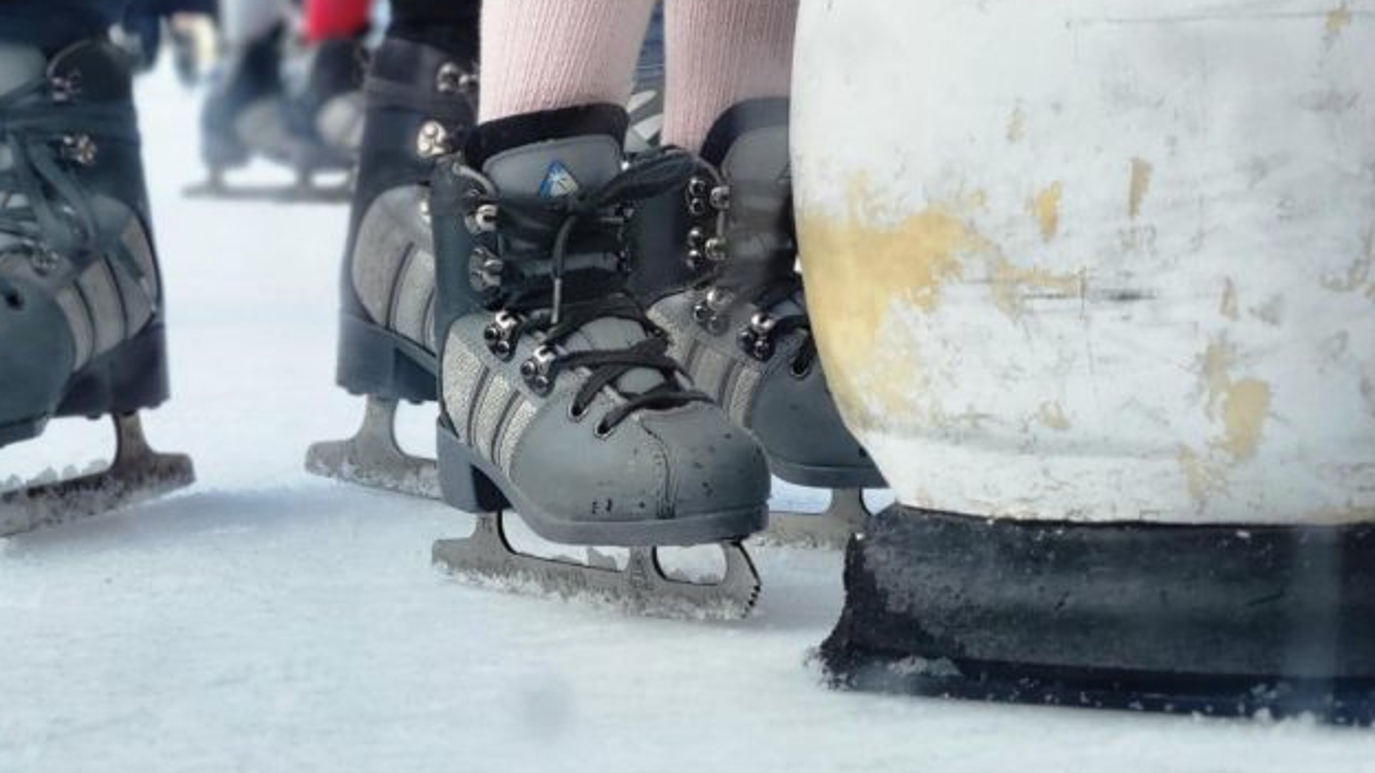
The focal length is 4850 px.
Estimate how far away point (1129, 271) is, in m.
2.063
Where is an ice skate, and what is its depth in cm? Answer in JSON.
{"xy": [14, 305], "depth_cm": 256.5}
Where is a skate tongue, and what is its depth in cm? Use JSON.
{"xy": [569, 181], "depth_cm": 234.9}
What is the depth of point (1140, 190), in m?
2.052
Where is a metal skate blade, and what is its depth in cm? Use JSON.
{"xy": [14, 501], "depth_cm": 259.5}
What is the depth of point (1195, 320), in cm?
206.4
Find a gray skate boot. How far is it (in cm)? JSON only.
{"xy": [578, 377], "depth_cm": 232.5}
